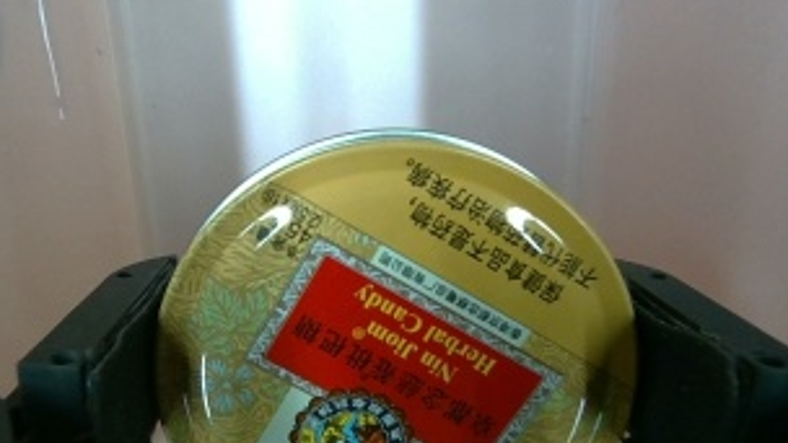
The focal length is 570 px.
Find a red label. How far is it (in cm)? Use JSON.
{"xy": [361, 338], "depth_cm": 6.9}
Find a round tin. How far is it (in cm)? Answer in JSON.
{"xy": [395, 376], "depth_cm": 7.0}
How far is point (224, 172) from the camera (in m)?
0.179
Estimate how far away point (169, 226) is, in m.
0.183
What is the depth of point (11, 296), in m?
0.189
